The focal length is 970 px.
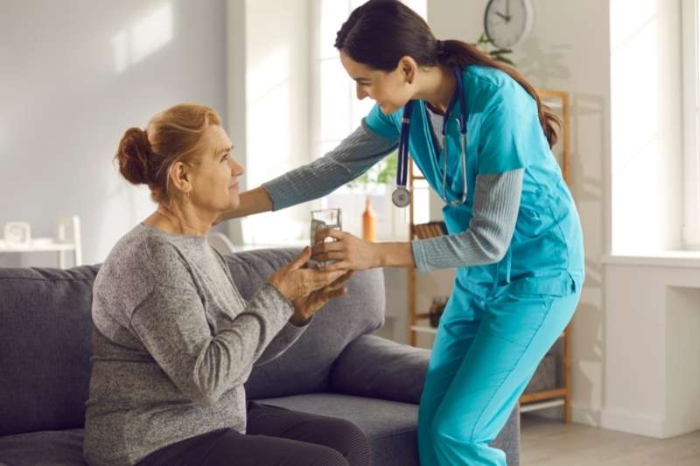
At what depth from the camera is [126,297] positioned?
1.75 m

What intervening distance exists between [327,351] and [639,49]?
7.04 ft

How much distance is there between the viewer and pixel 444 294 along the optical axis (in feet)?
15.3

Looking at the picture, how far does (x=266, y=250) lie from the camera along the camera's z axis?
9.10 feet

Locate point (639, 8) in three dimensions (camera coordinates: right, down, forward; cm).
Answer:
(122, -95, 407)

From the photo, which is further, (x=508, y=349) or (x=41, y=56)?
(x=41, y=56)

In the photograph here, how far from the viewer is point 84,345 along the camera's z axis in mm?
2303

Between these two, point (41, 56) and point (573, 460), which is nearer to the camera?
point (573, 460)

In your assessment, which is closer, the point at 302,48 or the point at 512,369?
the point at 512,369

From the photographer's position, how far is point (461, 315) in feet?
6.75

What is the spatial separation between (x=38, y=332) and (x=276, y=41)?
13.1 feet

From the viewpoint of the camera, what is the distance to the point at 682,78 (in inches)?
166

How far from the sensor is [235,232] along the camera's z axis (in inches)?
237

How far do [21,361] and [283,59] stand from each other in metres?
4.05

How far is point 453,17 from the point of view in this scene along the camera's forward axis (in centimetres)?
464

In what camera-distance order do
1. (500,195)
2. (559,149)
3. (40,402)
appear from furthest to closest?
1. (559,149)
2. (40,402)
3. (500,195)

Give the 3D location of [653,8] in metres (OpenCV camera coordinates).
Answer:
(1.29, -0.96, 4.11)

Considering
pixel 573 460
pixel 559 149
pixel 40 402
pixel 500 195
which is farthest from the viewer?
pixel 559 149

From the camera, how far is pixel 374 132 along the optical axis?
233 cm

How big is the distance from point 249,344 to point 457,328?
513 millimetres

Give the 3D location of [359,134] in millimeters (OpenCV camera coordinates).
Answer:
(22, -240, 2348)

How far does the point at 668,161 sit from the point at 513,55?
84 cm

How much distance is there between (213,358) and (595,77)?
2811 mm
